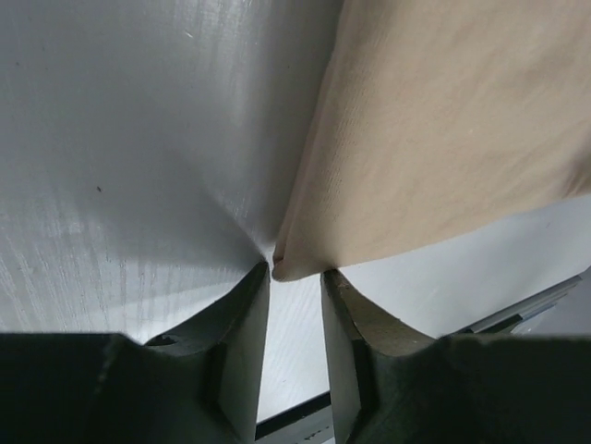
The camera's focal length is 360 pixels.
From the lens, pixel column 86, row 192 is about 0.089 metres away.
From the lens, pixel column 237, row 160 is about 0.105 metres away.
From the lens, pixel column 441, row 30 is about 0.112 metres away.
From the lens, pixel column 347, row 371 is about 0.069 metres away.
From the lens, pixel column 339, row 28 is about 0.097 metres away.
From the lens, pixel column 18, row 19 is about 0.063 metres away.
